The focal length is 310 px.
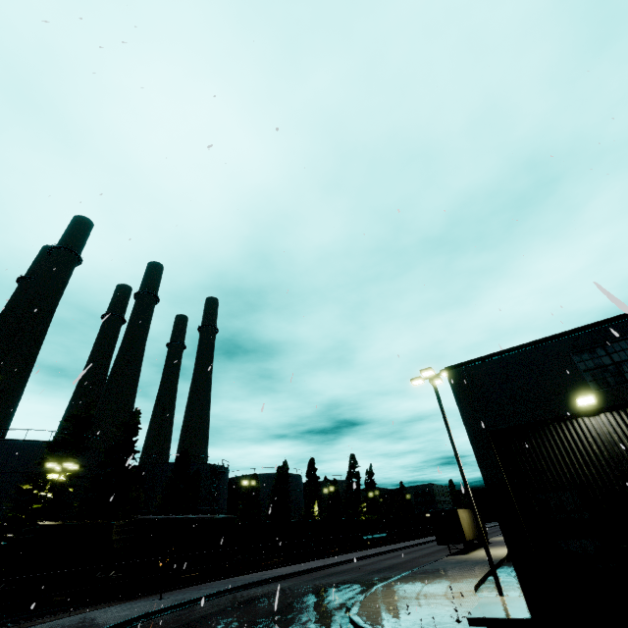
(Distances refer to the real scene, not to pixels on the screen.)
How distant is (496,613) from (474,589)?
642 centimetres

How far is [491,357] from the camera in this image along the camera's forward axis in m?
12.4

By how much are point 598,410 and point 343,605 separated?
14.4 meters

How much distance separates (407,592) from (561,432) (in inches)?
448

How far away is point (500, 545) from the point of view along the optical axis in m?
34.2

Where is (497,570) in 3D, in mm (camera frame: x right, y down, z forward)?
(11691, 16305, 19953)

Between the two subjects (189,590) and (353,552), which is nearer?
(189,590)

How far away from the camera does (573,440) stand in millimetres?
10070

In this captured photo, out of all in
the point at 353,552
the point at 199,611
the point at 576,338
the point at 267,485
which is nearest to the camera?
the point at 576,338

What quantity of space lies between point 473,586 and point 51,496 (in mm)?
32870

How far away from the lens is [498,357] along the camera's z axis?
40.5 ft

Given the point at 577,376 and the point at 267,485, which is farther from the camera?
the point at 267,485

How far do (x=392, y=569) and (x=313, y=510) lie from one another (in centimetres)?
3745

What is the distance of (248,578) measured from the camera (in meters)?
26.7

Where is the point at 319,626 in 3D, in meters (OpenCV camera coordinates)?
(0.21, 12.21, 12.27)

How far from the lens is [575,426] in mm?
10195

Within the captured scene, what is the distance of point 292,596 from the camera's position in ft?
61.7

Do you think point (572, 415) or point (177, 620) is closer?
point (572, 415)

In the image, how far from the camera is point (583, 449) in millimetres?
9844

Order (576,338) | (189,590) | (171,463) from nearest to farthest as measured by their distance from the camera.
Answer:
(576,338), (189,590), (171,463)

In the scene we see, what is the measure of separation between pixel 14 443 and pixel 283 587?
1224 inches

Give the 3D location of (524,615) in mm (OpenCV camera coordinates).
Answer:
(6158, 8829, 9188)

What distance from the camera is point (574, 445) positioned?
1000 cm
